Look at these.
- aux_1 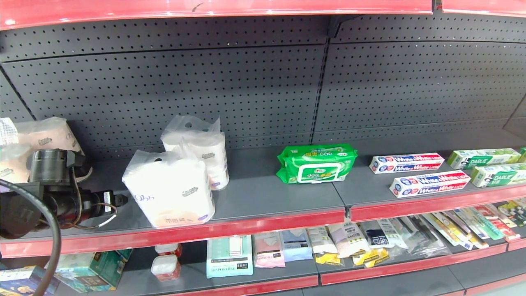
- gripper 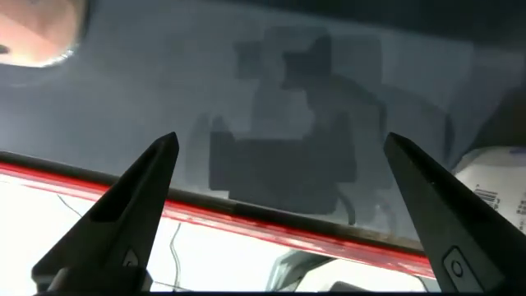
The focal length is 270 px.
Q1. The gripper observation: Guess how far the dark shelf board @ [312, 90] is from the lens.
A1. 179mm

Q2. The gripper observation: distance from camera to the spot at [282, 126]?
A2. 178mm

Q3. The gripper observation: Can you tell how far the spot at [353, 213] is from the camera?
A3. 171mm

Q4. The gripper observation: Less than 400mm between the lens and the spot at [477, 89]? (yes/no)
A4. Yes

